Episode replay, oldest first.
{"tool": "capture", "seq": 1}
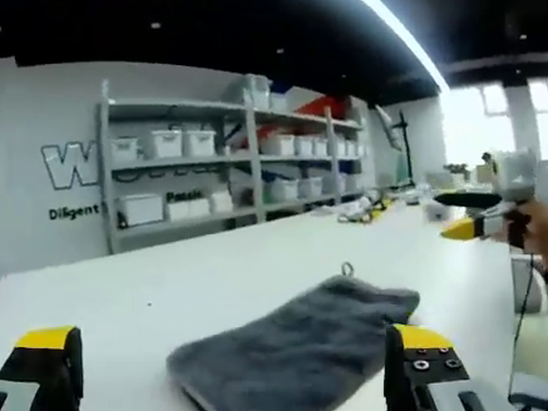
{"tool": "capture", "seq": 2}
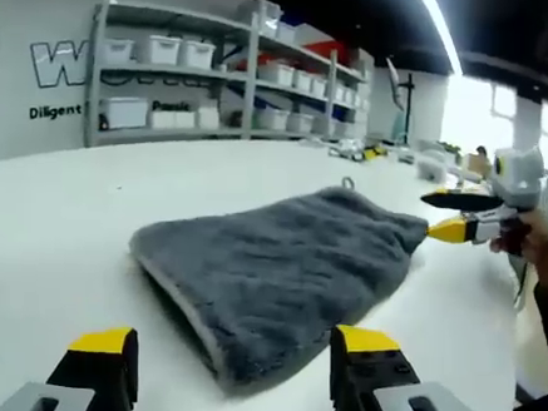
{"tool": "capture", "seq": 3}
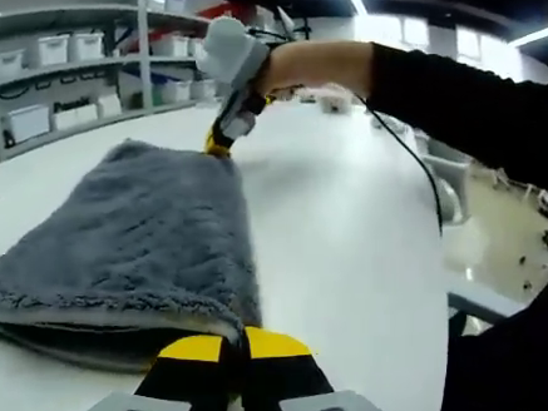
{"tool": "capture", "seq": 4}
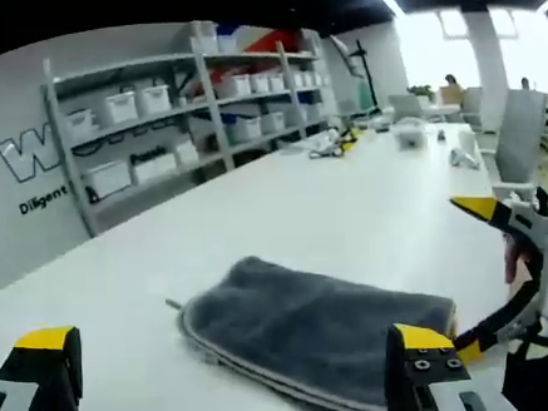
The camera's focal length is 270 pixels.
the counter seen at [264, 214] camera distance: 28.6 in
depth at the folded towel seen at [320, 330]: 10.9 in
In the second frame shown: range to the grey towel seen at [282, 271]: 8.3 in
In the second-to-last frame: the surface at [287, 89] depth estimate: 12.7 in
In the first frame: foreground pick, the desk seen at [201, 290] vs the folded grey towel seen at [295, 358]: the folded grey towel
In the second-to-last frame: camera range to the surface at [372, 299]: 6.1 in
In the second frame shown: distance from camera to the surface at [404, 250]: 10.9 in
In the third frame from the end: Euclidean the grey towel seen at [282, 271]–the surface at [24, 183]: 22.4 in
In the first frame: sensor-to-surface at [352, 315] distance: 12.7 in
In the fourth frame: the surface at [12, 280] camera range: 62.9 in
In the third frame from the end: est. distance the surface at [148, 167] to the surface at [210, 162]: 6.9 in
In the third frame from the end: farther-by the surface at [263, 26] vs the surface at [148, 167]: 82.0 in
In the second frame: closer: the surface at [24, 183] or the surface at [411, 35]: the surface at [24, 183]
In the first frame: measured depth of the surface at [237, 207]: 136.3 in
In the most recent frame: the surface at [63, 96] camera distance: 76.0 in
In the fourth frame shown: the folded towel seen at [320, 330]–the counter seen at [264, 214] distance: 18.5 in
